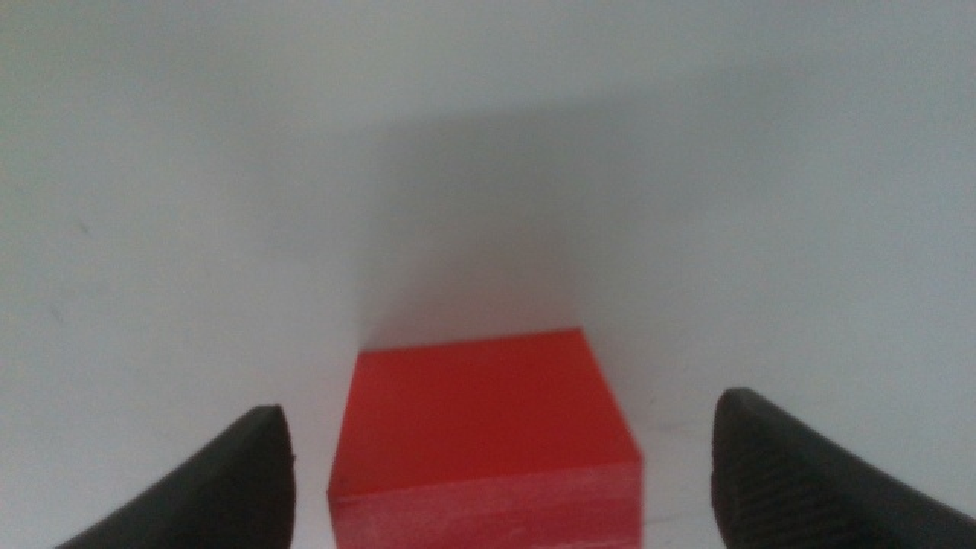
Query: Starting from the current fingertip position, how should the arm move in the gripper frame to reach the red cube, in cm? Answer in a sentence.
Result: 0.5 cm to the left, 0.5 cm up and 0.3 cm forward to get there.
